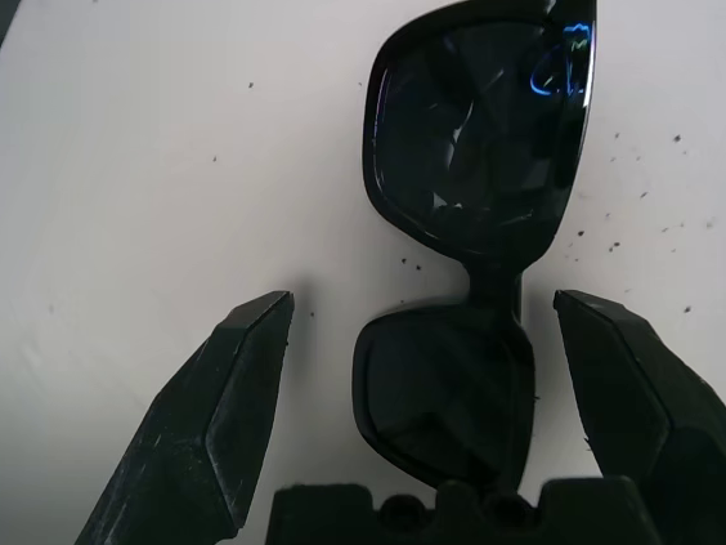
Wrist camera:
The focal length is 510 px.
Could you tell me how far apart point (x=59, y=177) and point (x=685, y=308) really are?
They're about 17.2 centimetres apart.
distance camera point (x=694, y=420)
Point (x=694, y=420) sits about 7.6 centimetres away.
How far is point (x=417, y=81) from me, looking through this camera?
The depth is 11.8 centimetres.
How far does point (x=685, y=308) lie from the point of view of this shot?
Approximately 14.1 centimetres.
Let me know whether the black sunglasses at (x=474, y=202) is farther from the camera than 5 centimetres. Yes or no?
Yes.
